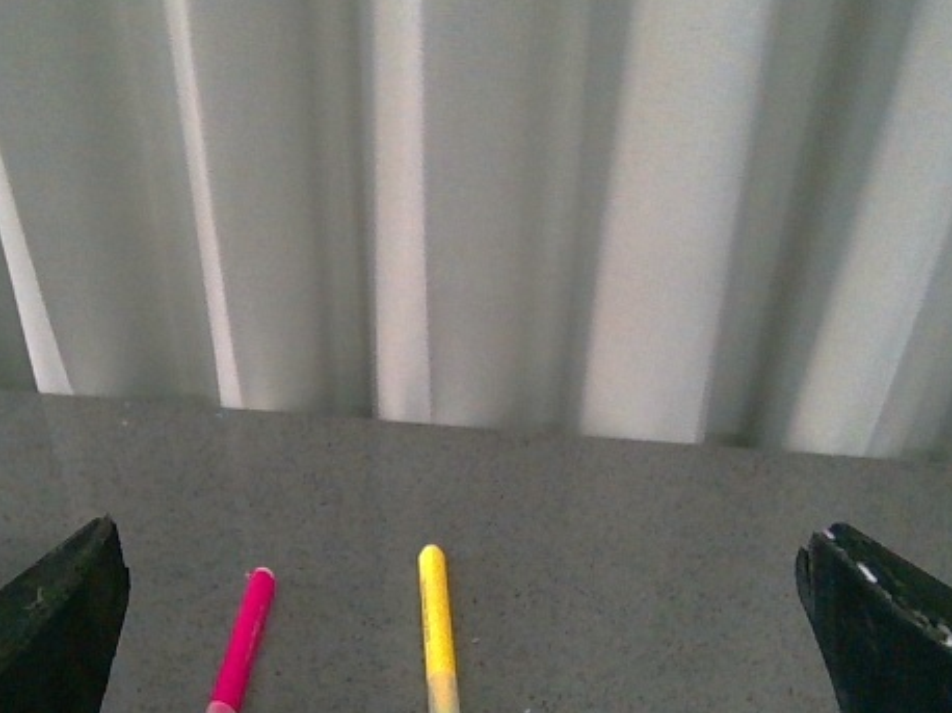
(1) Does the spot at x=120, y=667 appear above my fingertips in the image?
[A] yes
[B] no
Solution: B
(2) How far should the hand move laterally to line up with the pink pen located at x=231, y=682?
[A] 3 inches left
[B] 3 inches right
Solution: A
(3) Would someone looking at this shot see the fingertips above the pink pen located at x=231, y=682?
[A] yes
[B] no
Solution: A
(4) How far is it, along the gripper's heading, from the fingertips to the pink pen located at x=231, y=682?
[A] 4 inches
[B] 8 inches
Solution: B
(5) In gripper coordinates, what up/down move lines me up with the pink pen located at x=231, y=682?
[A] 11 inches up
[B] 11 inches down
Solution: B
